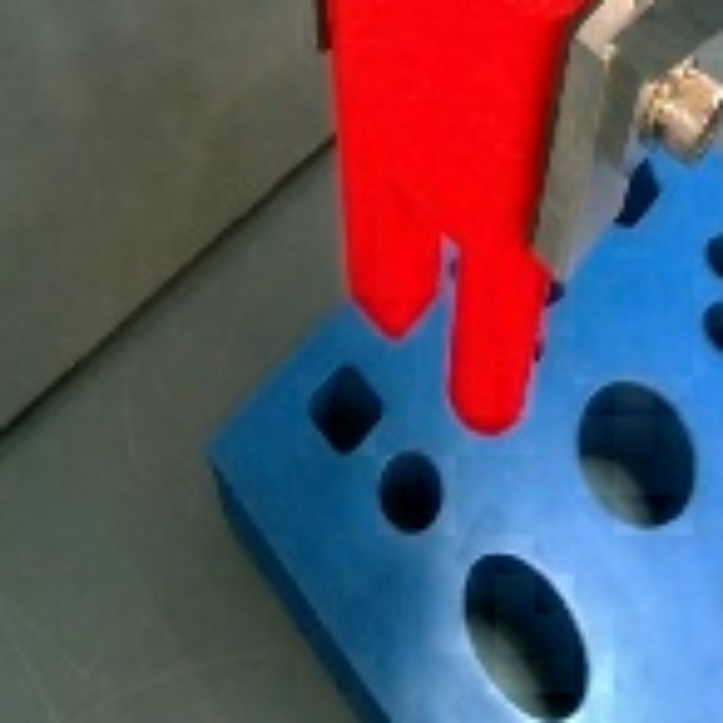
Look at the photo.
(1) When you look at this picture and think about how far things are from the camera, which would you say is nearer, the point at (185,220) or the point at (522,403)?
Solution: the point at (522,403)
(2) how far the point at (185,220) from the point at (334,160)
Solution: about 8.0 cm
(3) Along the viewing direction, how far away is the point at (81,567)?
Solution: about 31.2 cm
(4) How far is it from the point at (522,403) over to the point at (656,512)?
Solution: about 16.5 cm
